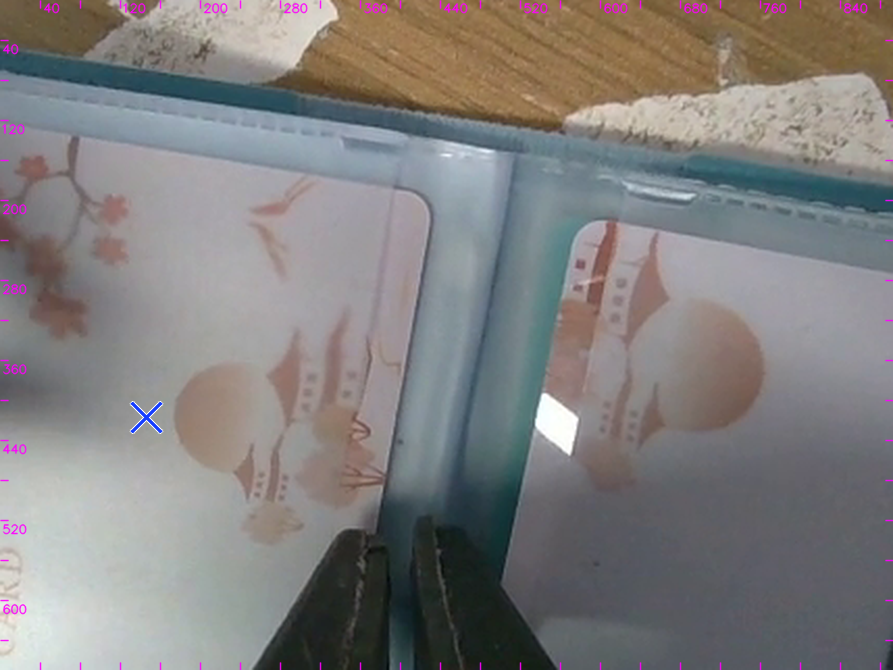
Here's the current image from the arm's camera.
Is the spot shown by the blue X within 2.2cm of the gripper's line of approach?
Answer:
No
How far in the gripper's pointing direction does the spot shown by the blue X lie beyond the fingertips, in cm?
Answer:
0.8cm
